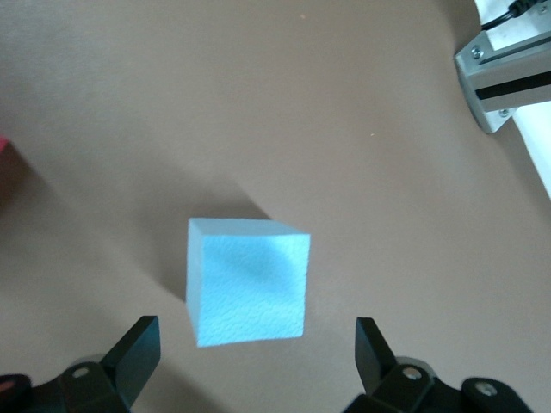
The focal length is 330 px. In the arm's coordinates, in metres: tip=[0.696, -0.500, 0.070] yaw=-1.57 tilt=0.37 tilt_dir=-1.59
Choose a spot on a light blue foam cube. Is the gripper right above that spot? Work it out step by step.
Light blue foam cube: pixel (248, 279)
Where the gripper would land: (249, 324)
Offset right in the picture ~ 0.000 m
Offset up in the picture ~ 0.025 m
Picture right, in the arm's axes = (cos(yaw), sin(yaw)) = (cos(-1.57), sin(-1.57)) = (0.001, -1.000)
Picture up, in the arm's axes = (-sin(yaw), cos(yaw)) = (1.000, 0.001)
Move = offset right * picture right + offset up * picture up = 0.000 * (0.001, -1.000) + 0.025 * (1.000, 0.001) = (0.025, 0.000) m
New position = tip + move = (0.696, -0.500) + (0.025, 0.000) = (0.721, -0.500) m
Length of the move = sqrt(0.025**2 + 0.000**2) = 0.025 m
Lined up (within 0.02 m)? 0.025 >= 0.02, so no
